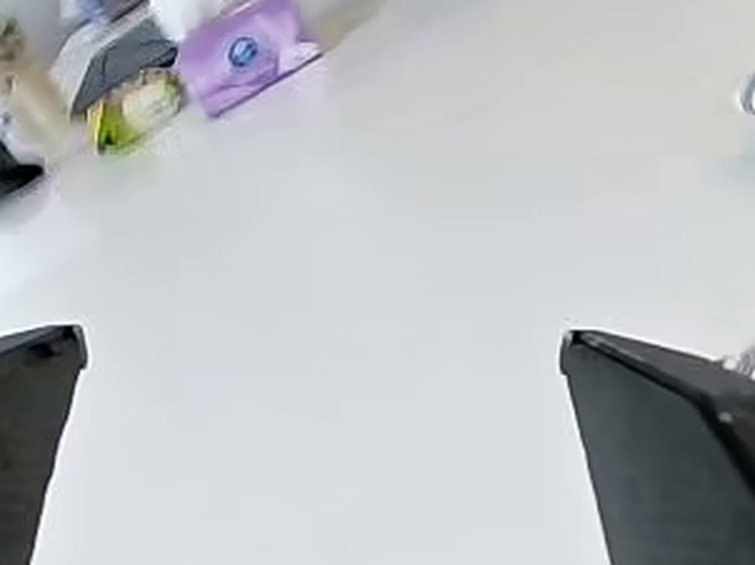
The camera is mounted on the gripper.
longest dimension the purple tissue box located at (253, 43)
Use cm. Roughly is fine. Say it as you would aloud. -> twelve centimetres
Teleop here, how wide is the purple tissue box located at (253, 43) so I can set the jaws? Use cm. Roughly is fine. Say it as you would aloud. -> seven centimetres
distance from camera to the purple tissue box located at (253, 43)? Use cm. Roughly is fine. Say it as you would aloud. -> sixty-seven centimetres
